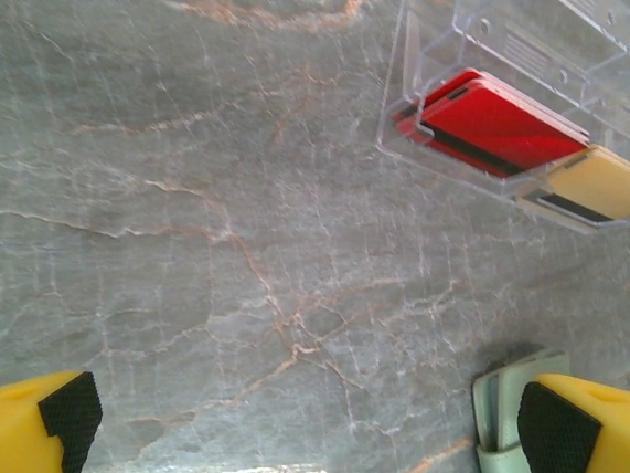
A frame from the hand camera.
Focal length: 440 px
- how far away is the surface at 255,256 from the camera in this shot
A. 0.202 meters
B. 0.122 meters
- A
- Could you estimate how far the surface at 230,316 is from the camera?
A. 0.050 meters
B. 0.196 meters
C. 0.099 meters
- B
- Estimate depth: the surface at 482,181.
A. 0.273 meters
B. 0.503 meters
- A
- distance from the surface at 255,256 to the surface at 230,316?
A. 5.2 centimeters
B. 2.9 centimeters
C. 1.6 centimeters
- B
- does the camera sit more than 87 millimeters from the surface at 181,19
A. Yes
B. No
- A
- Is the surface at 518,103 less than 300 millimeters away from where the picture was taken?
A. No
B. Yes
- B
